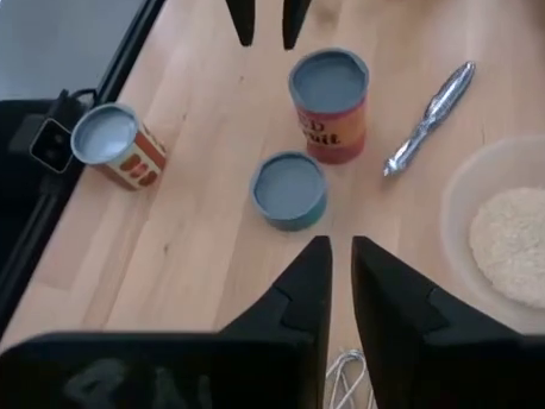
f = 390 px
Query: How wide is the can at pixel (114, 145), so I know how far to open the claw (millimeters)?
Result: 58
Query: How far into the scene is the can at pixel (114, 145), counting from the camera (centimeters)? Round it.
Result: 35
